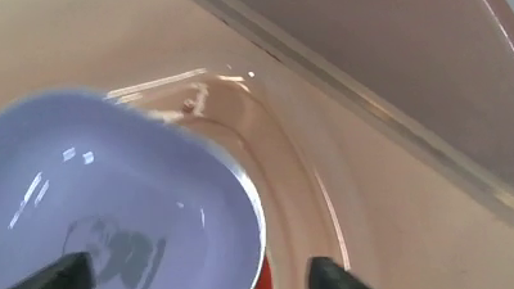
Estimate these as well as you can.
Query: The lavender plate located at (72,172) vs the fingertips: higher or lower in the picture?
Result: In the picture, the lavender plate located at (72,172) appears higher than the fingertips.
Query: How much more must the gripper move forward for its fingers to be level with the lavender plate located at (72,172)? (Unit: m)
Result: Approximately 0.091 meters.
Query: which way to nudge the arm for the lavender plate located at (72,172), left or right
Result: Easy: left.
